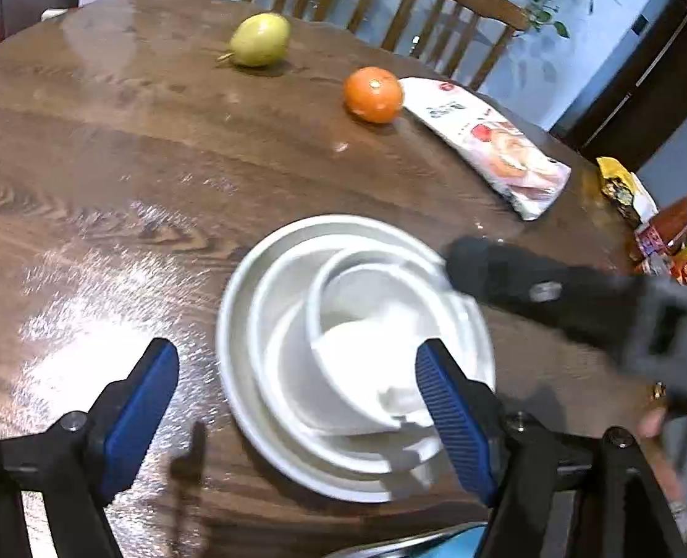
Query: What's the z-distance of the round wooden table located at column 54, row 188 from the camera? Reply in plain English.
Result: From the viewpoint of this photo, the round wooden table located at column 54, row 188 is 18.6 centimeters away.
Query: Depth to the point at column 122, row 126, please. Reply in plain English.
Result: Relative to the camera, the point at column 122, row 126 sits at a depth of 23.2 centimeters.
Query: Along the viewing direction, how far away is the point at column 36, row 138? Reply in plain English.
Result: Relative to the camera, the point at column 36, row 138 sits at a depth of 19.4 centimeters.
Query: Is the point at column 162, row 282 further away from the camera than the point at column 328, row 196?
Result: no
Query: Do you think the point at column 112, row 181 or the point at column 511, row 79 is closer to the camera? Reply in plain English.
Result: Of the point at column 511, row 79 and the point at column 112, row 181, the one nearer the lens is the point at column 112, row 181.
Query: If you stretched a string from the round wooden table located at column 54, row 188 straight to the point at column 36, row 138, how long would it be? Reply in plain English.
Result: Between the round wooden table located at column 54, row 188 and the point at column 36, row 138, the distance is 5.8 centimeters.
